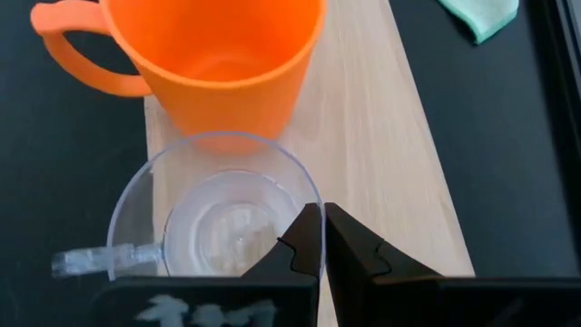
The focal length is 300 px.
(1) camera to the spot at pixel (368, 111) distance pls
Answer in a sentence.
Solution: In this image, the depth of the spot at pixel (368, 111) is roughly 22.6 cm.
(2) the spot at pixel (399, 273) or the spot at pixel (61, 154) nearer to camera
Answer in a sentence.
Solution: Of the spot at pixel (61, 154) and the spot at pixel (399, 273), the one nearer the lens is the spot at pixel (399, 273).
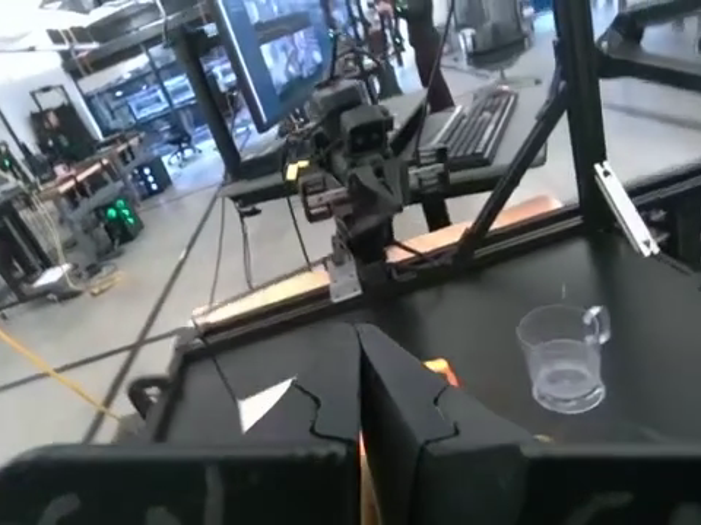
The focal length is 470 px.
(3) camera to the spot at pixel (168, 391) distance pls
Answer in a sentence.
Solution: In this image, the depth of the spot at pixel (168, 391) is roughly 73.1 cm.
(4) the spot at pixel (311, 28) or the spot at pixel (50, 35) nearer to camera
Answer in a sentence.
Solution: Of the spot at pixel (50, 35) and the spot at pixel (311, 28), the one nearer the lens is the spot at pixel (311, 28).
